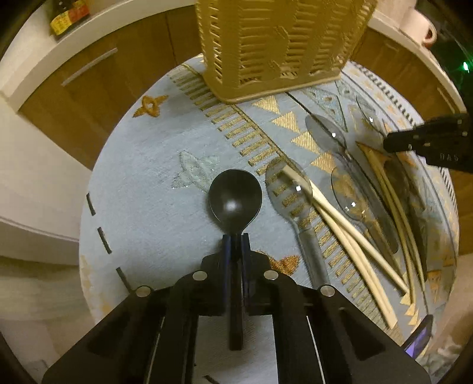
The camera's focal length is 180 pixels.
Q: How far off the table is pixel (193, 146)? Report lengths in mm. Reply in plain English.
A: Measured up from the table, pixel (193, 146) is at 0 mm.
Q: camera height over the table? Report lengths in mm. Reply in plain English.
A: The lens's height over the table is 136 mm.
